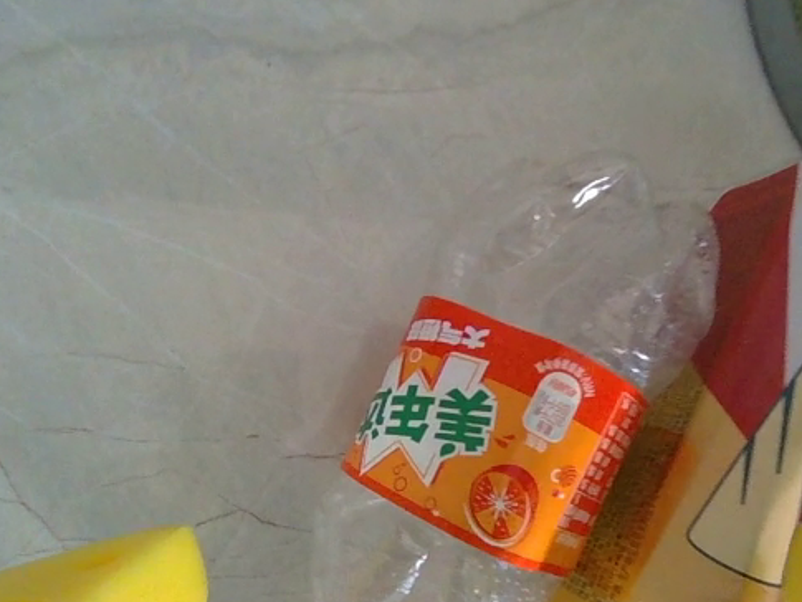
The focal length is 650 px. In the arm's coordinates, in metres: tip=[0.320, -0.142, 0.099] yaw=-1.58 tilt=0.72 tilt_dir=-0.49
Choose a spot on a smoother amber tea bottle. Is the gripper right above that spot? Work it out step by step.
Smoother amber tea bottle: pixel (796, 445)
Where the gripper would land: (435, 532)
Gap right in the picture: about 0.075 m
Gap up in the picture: about 0.015 m
Picture right, in the arm's axes = (cos(yaw), sin(yaw)) = (cos(-1.58), sin(-1.58)) = (-0.009, -1.000)
Picture up, in the arm's axes = (-sin(yaw), cos(yaw)) = (1.000, -0.009)
Move = gap right * picture right + gap up * picture up = 0.075 * (-0.009, -1.000) + 0.015 * (1.000, -0.009) = (0.014, -0.075) m
Goal = tip + move = (0.320, -0.142) + (0.014, -0.075) = (0.334, -0.217) m
Distance to move = sqrt(0.014^2 + (-0.075)^2) = 0.076 m
Lined up (within 0.02 m)? 0.076 >= 0.02, so no
